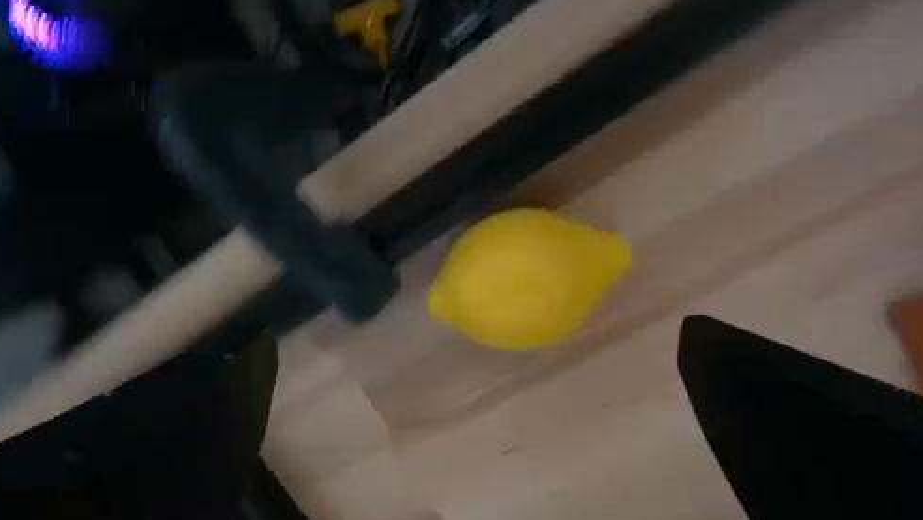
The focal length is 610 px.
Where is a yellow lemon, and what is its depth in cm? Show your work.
Location: (529, 276)
Edges: (456, 239), (593, 311)
Size in the image = sqrt((593 - 456)**2 + (311 - 239)**2) = 155 px
True size ~ 4.6 cm
Distance from the camera = focal length * true size / size in the image = 610 * 4.6 / 155 = 18.1 cm
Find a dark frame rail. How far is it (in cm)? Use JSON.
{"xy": [610, 89], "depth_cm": 17.3}
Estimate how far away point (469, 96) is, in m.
0.193
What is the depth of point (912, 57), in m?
0.169
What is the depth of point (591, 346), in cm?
21.2
